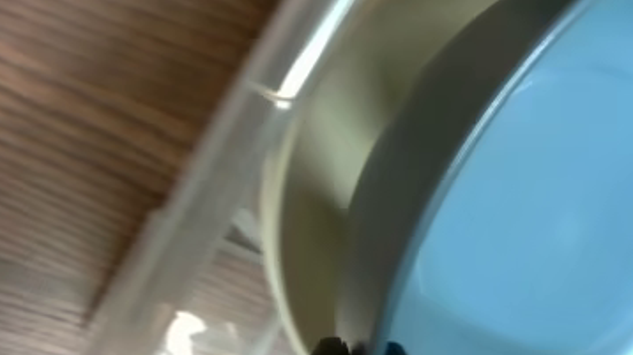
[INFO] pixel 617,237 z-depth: 0.156 m
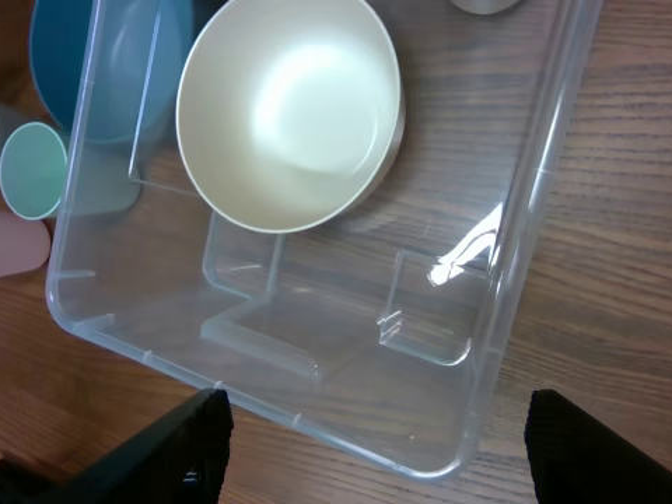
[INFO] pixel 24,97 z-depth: 0.502 m
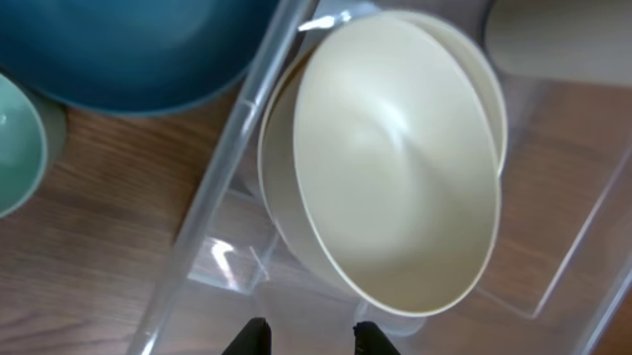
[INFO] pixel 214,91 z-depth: 0.224 m
